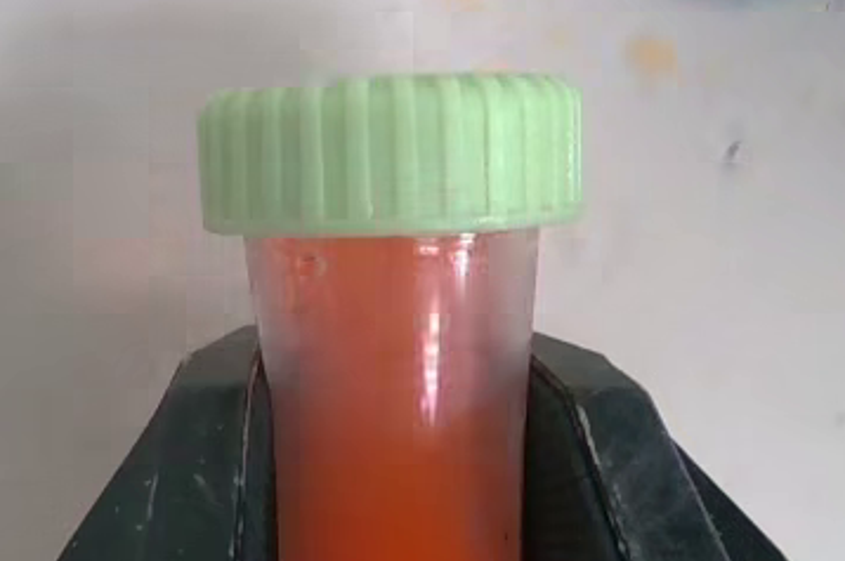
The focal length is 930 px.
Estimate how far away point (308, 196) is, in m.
0.074
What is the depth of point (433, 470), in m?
0.077
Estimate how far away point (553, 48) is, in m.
0.141
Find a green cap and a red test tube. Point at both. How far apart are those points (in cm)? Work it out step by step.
Green cap: pixel (392, 156), depth: about 7.3 cm
Red test tube: pixel (395, 489), depth: about 7.7 cm
Difference across the image: about 2.7 cm
Depth difference = 7.7 - 7.3 = 0.4 cm
Distance = sqrt(difference across the image^2 + depth difference^2) = sqrt(2.7^2 + 0.4^2) = 2.7 cm
